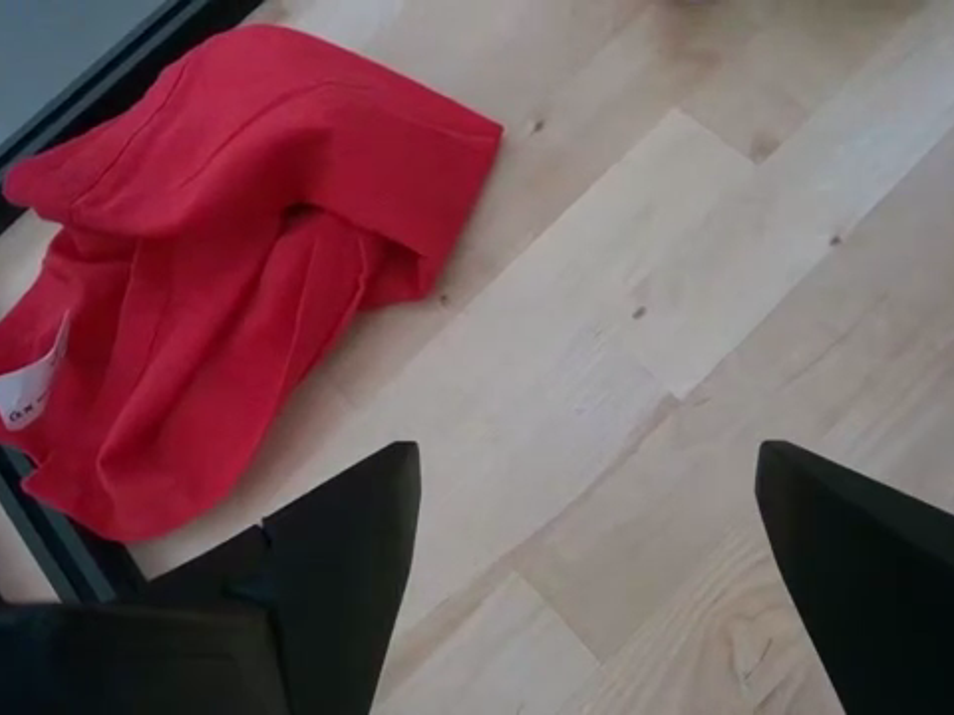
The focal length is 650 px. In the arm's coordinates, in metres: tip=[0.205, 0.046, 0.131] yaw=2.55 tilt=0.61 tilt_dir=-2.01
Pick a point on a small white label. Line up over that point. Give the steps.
Small white label: at (16, 388)
Going straight down, the gripper lands at: (604, 507)
Gap right in the picture ~ -0.235 m
Gap up in the picture ~ 0.048 m
Picture right, in the arm's axes = (cos(yaw), sin(yaw)) = (cos(2.55), sin(2.55)) = (-0.830, 0.558)
Picture up, in the arm's axes = (-sin(yaw), cos(yaw)) = (-0.558, -0.830)
Move = gap right * picture right + gap up * picture up = -0.235 * (-0.830, 0.558) + 0.048 * (-0.558, -0.830) = (0.168, -0.171) m
Target = tip + move = (0.205, 0.046) + (0.168, -0.171) = (0.373, -0.125) m
Distance to move = sqrt(0.168**2 + (-0.171)**2) = 0.240 m
Already lined up (within 0.02 m)? 0.240 >= 0.02, so no
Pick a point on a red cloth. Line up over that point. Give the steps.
Red cloth: at (263, 201)
Going straight down, the gripper lands at: (604, 507)
Gap right in the picture ~ -0.133 m
Gap up in the picture ~ 0.120 m
Picture right, in the arm's axes = (cos(yaw), sin(yaw)) = (cos(2.55), sin(2.55)) = (-0.830, 0.558)
Picture up, in the arm's axes = (-sin(yaw), cos(yaw)) = (-0.558, -0.830)
Move = gap right * picture right + gap up * picture up = -0.133 * (-0.830, 0.558) + 0.120 * (-0.558, -0.830) = (0.043, -0.174) m
Target = tip + move = (0.205, 0.046) + (0.043, -0.174) = (0.248, -0.128) m
Distance to move = sqrt(0.043**2 + (-0.174)**2) = 0.179 m
Already lined up (within 0.02 m)? 0.179 >= 0.02, so no
